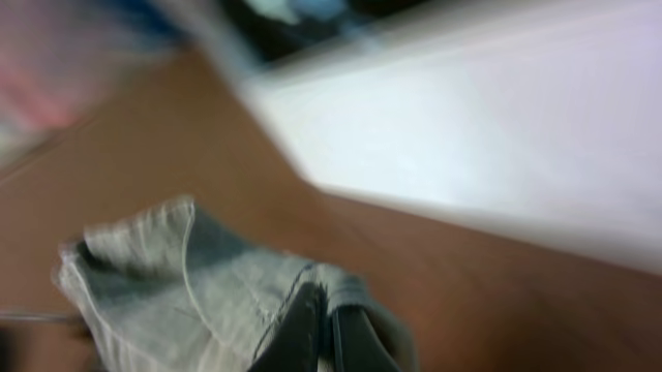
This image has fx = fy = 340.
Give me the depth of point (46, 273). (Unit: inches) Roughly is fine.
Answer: Looks like 29 inches.
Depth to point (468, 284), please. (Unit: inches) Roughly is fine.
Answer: Roughly 22 inches from the viewpoint.
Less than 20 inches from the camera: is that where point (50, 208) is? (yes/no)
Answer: no
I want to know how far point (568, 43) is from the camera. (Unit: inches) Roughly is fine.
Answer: About 14 inches.
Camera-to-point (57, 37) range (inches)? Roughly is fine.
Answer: Somewhere near 29 inches.
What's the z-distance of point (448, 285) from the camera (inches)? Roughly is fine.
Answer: 22 inches, roughly.
